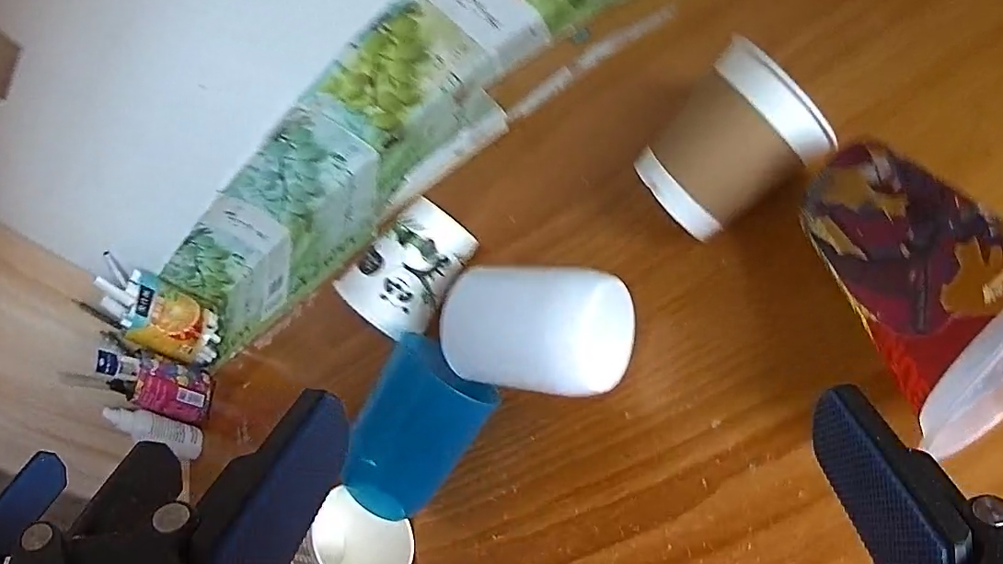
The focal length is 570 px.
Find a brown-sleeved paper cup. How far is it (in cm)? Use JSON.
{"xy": [750, 129], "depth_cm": 24.2}
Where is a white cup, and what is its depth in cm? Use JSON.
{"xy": [556, 332], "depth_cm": 26.0}
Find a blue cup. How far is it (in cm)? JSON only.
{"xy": [423, 415], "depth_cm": 28.6}
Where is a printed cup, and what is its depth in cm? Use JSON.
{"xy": [965, 307], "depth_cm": 14.3}
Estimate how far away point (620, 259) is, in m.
0.322
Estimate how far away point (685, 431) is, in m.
0.256
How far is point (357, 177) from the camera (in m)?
0.541
